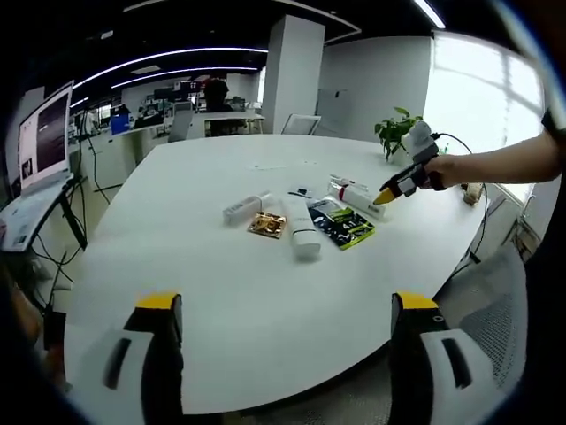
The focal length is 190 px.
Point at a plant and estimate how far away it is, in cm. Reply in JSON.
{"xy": [390, 130], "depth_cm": 87.1}
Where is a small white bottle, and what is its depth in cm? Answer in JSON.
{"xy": [305, 243], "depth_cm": 29.3}
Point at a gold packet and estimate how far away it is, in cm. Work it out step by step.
Position in the image: (268, 225)
Edges: (253, 220), (283, 229)
Span in the image = √((283 − 253)² + (229 − 220)²) = 31 px
Physical span ≈ 6.4 cm
Depth = focal length × physical span / span in the image = 190 × 6.4 / 31 = 39.2 cm
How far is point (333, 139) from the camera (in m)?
1.286
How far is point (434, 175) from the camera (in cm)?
28.6
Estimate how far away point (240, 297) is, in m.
0.228
